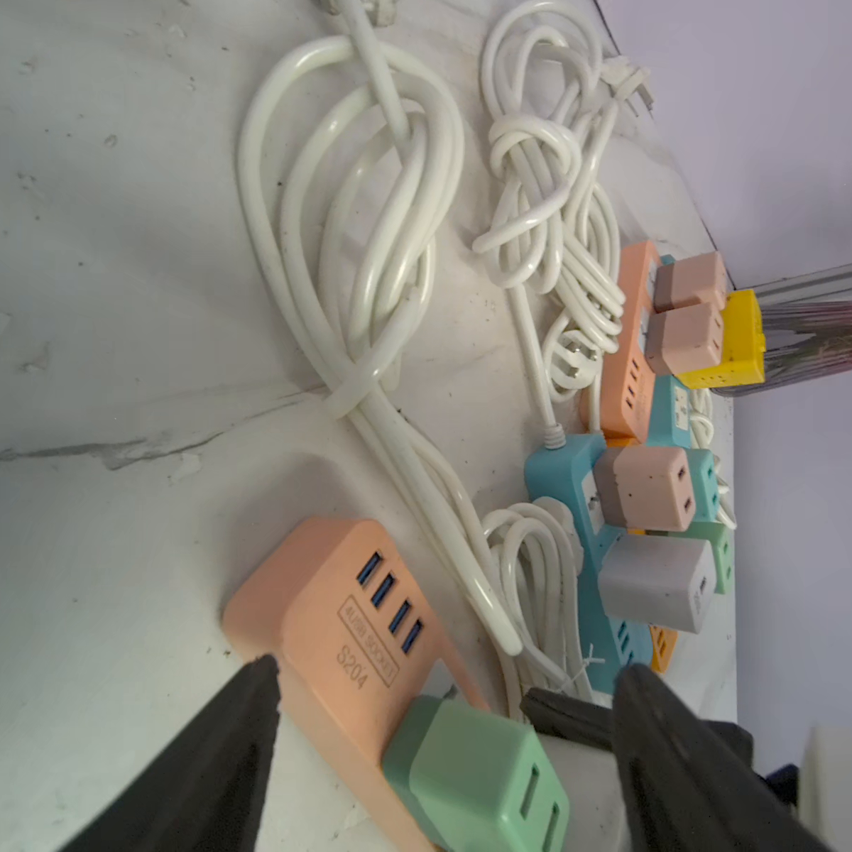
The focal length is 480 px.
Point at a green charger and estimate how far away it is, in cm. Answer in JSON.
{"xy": [471, 776], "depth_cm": 14.3}
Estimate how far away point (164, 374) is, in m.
0.144
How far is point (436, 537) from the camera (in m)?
0.187
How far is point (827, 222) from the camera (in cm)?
61.0
